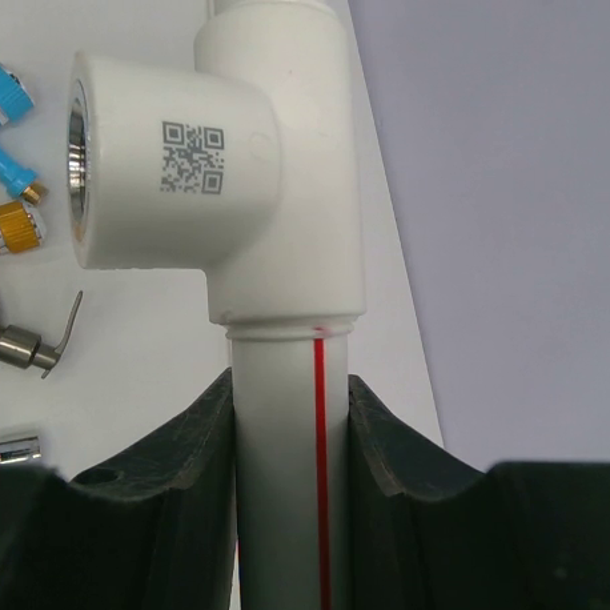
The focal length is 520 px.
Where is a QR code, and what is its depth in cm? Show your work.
Position in the image: (195, 163)
Endpoints: (191, 192), (194, 127)
Size in pixels = sqrt((194 - 191)**2 + (192 - 127)**2) = 65 px
Actual size ~ 1.1 cm
Depth = focal length * actual size / size in pixels = 520 * 1.1 / 65 = 8.8 cm
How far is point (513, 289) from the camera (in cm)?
57.4
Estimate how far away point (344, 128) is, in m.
0.104
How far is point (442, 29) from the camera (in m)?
0.554
